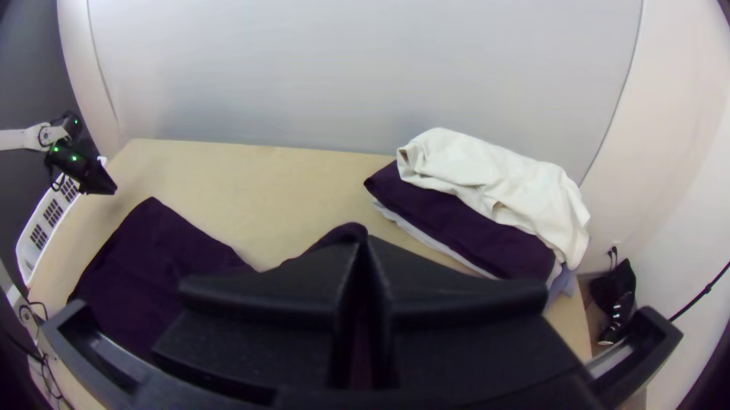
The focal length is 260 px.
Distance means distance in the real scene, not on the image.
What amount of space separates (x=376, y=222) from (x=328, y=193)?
0.349 ft

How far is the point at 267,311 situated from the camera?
3.6cm

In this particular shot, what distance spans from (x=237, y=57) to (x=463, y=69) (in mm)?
551

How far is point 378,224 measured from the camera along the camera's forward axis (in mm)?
413

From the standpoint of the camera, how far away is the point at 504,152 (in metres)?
0.36

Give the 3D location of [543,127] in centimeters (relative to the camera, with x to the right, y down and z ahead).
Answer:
(46.7, -12.2, 56.7)

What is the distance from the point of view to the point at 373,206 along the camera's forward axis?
1.448ft

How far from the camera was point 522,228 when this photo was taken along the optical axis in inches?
11.07

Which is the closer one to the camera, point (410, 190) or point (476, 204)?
point (476, 204)

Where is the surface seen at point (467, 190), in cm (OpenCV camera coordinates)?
(12.9, 2.1, 31.5)

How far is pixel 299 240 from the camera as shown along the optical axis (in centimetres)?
38.6

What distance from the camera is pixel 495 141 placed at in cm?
61.8

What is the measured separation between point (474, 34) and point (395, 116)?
10.78 inches

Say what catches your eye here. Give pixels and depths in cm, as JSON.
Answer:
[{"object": "wall", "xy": [341, 68], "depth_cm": 56.3}]

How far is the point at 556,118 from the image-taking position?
21.35 inches

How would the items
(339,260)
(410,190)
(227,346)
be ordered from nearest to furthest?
(227,346)
(339,260)
(410,190)

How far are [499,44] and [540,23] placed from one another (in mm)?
119

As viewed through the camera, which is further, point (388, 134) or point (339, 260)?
point (388, 134)
